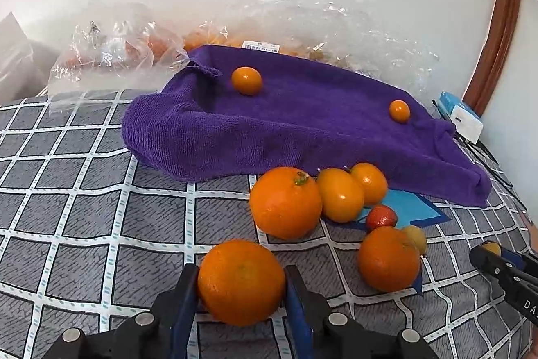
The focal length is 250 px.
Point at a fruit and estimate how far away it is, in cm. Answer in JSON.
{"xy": [284, 199], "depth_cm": 12.6}
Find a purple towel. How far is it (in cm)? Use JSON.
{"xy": [314, 116], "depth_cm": 24.3}
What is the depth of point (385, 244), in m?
0.12
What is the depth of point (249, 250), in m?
0.11
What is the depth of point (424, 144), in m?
0.26
